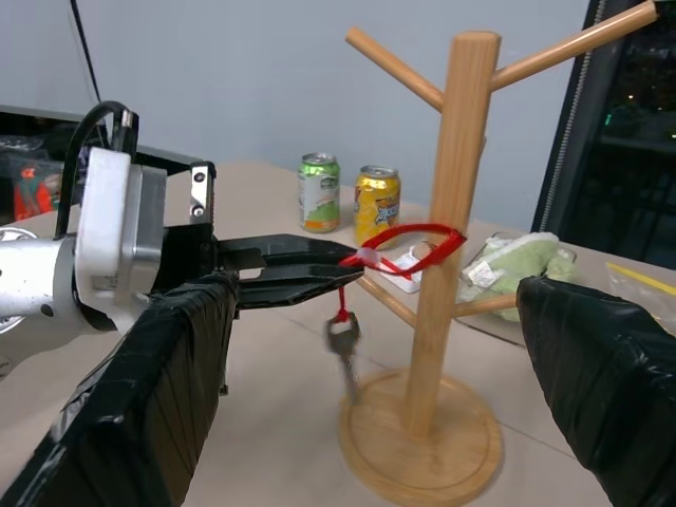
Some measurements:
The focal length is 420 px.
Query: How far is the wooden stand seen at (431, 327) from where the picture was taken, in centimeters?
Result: Around 26.5 cm.
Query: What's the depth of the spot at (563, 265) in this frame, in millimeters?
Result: Close to 427 mm.
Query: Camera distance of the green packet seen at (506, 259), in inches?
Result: Its depth is about 17.0 in.
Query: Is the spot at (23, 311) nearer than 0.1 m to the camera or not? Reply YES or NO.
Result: NO
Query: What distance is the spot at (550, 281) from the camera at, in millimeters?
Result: It's about 92 mm away.
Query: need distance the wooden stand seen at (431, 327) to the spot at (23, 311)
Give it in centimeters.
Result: Looks like 21.8 cm.
